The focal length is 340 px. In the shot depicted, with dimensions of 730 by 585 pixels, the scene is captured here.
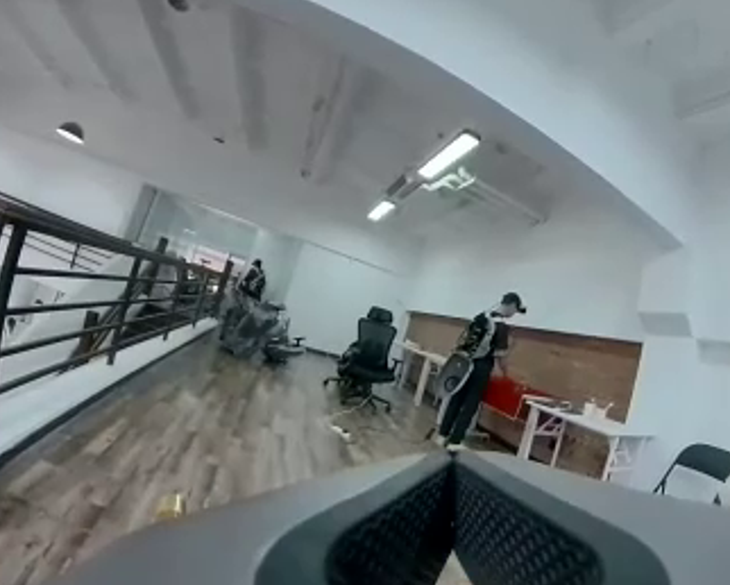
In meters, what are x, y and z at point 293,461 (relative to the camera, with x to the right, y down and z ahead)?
(-0.496, 1.093, 2.150)

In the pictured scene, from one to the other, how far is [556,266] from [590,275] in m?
0.503

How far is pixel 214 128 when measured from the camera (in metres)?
5.828

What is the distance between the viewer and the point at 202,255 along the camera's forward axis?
607.8 cm

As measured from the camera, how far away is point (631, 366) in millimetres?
2250

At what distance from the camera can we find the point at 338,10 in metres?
1.186

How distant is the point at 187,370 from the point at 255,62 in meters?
3.546

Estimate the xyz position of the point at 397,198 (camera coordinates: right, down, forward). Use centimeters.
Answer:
(44.3, -135.3, 479.8)

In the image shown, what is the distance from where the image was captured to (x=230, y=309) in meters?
4.852

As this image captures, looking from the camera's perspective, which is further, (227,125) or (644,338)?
(227,125)

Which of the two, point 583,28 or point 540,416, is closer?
point 583,28

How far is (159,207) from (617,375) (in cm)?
728.9

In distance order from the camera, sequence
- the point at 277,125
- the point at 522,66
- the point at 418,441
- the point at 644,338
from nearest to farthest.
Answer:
the point at 522,66 < the point at 644,338 < the point at 418,441 < the point at 277,125

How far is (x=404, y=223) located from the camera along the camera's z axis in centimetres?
624.1

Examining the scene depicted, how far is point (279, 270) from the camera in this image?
6.213 metres

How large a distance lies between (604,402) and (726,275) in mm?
1477

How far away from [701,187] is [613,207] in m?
1.050

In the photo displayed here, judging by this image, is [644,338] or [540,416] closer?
[644,338]

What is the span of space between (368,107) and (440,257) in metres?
3.019

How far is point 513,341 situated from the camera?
379.0 cm

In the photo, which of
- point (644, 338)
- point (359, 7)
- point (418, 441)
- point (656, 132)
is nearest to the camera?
point (359, 7)

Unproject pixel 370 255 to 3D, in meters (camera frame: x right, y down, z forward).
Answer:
(0.091, -0.675, 6.181)

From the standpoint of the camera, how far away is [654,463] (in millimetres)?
1658
